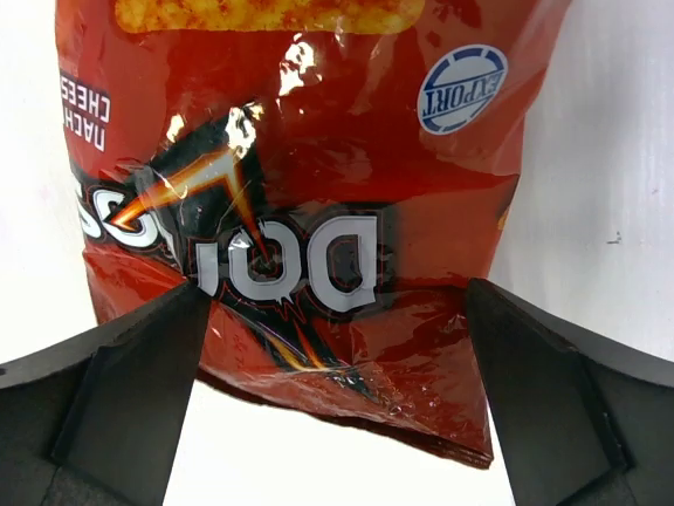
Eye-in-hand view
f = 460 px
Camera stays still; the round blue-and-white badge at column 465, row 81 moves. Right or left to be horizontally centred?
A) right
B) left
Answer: B) left
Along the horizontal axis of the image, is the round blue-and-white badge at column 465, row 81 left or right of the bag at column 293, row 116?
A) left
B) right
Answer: B) right
